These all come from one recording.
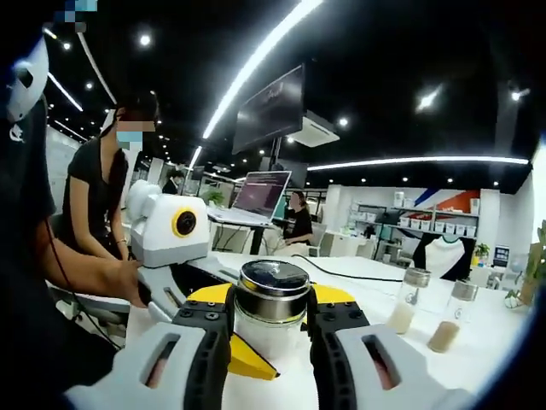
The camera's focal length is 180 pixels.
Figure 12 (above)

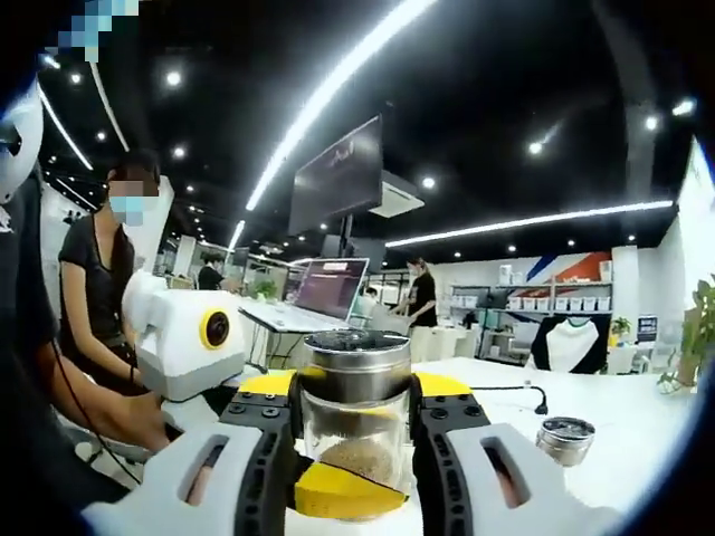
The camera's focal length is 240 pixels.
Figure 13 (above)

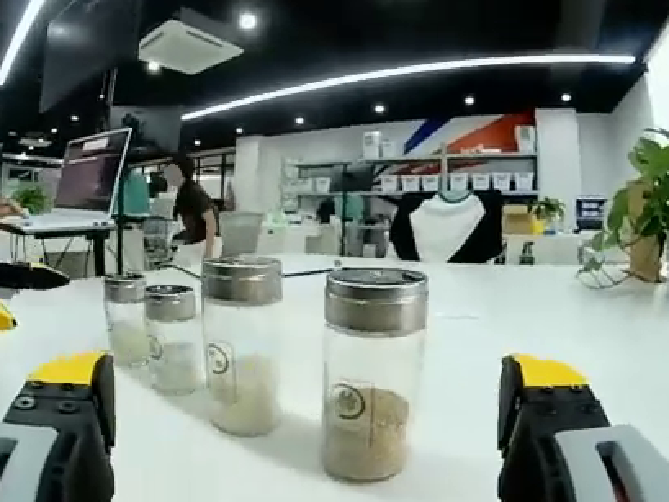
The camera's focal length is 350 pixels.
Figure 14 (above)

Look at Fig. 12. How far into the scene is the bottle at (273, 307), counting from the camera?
0.3 ft

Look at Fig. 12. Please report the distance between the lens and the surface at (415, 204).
13.0 ft

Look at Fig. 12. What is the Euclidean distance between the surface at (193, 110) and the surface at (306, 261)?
14.4 ft

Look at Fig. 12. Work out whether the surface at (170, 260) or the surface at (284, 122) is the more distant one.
The surface at (284, 122)

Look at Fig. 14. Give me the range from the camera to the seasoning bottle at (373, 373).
0.5 ft

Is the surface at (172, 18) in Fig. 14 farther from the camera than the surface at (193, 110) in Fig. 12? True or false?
False

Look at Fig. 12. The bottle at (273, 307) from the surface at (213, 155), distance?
20.9 ft

